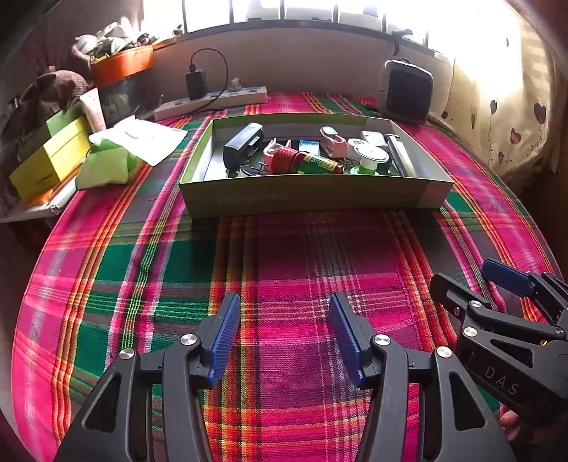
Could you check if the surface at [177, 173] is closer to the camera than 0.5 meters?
yes
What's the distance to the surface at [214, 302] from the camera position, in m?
I'd say 0.127 meters.
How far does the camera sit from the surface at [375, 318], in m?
It's roughly 0.119 meters from the lens.
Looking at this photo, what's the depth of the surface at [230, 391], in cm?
9.3 centimeters from the camera.
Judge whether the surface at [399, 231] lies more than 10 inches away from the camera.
no
